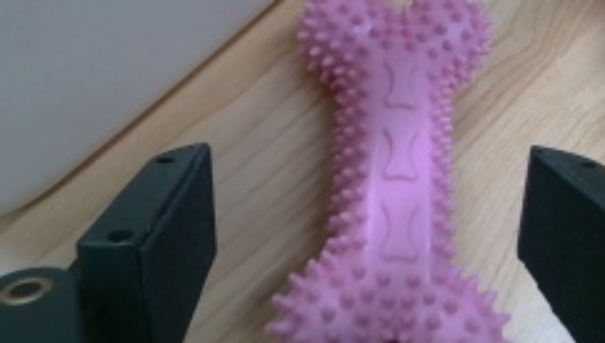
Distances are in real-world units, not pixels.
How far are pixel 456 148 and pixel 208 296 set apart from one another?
87 millimetres

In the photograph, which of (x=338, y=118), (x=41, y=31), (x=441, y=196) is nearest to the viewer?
(x=41, y=31)

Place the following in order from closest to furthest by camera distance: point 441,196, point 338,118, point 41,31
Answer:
point 41,31, point 441,196, point 338,118

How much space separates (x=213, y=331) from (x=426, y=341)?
0.058 metres

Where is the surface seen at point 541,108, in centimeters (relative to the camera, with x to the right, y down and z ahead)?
(7.9, -2.1, 17.6)

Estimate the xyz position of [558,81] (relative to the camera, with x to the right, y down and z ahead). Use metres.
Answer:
(0.087, -0.031, 0.180)

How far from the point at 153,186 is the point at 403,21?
97 mm

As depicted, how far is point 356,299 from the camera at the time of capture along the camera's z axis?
0.128m

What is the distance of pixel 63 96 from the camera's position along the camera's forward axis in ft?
0.419

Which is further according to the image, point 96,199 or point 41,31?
point 96,199

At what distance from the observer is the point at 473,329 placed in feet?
0.404

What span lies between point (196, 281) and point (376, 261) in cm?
5.0

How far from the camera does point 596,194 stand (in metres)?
0.082

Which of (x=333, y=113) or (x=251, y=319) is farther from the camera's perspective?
(x=333, y=113)

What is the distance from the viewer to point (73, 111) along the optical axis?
5.32 inches

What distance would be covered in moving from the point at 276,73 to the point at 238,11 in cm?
2.5

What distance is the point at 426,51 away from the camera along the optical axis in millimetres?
151

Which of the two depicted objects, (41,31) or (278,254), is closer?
(41,31)

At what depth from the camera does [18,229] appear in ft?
0.517

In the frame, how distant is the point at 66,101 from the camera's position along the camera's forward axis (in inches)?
5.13

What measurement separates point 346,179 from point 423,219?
0.022 m

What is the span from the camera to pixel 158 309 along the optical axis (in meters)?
0.076

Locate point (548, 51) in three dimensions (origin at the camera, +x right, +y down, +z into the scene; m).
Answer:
(0.086, -0.042, 0.184)
